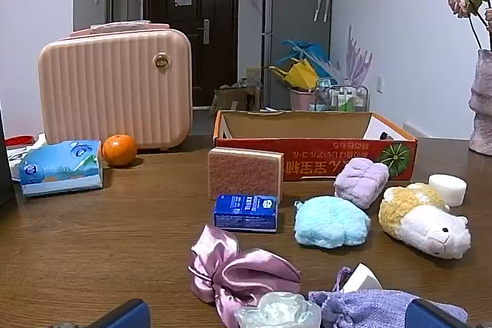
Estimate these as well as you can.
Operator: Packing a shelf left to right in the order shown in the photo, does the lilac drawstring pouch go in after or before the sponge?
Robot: After.
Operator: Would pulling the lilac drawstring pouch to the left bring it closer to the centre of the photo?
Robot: Yes.
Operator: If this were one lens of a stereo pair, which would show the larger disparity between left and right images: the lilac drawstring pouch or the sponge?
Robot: The lilac drawstring pouch.
